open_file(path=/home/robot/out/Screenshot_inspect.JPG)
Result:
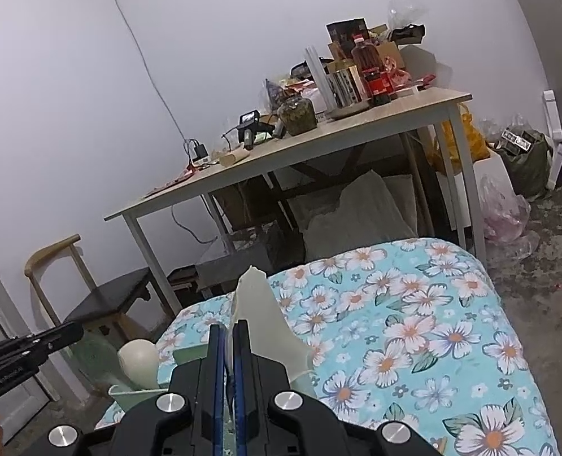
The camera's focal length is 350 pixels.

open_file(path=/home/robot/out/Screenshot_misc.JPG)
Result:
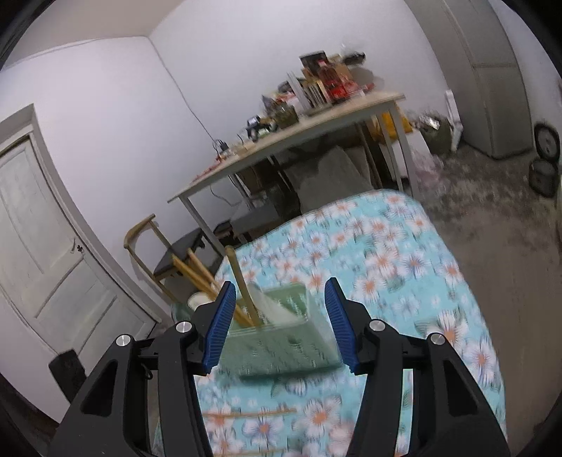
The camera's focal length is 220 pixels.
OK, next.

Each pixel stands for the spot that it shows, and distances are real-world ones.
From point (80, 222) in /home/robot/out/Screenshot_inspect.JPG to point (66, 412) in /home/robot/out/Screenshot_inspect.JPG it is 37.7 inches.
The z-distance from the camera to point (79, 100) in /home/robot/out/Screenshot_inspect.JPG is 65.8 inches.
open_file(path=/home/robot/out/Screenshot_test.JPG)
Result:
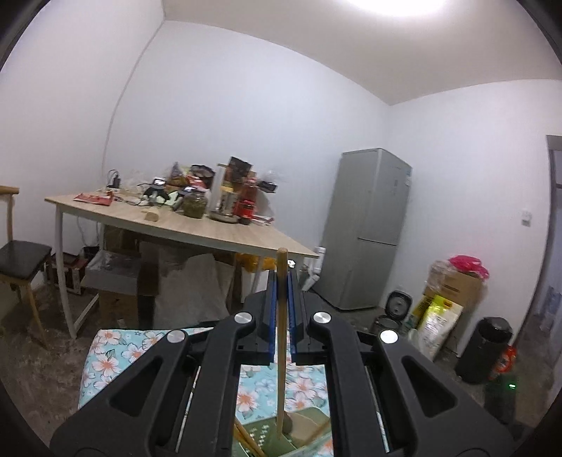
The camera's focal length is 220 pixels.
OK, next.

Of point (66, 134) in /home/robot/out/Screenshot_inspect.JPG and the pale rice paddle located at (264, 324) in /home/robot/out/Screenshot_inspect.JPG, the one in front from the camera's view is the pale rice paddle located at (264, 324) in /home/robot/out/Screenshot_inspect.JPG.
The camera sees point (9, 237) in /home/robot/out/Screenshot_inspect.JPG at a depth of 45.7 inches.
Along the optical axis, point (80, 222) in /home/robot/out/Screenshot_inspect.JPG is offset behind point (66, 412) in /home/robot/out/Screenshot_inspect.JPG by 11.9 inches.
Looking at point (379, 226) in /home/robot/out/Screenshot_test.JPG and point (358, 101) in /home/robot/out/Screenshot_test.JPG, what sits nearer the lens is point (379, 226) in /home/robot/out/Screenshot_test.JPG.
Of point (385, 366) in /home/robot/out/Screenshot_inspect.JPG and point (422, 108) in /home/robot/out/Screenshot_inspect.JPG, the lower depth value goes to point (385, 366) in /home/robot/out/Screenshot_inspect.JPG.
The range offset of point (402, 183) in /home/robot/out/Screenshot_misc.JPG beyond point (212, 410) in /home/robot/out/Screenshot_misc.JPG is 42.2 inches.
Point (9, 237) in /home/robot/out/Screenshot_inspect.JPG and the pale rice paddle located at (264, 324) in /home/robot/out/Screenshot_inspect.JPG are 60.3 inches apart.
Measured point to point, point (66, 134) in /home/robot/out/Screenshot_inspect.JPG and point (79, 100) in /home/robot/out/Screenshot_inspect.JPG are 10.8 inches apart.
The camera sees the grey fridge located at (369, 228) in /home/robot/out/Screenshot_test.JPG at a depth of 74.4 inches.
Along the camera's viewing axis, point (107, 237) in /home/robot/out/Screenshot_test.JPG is 44.9 inches out.
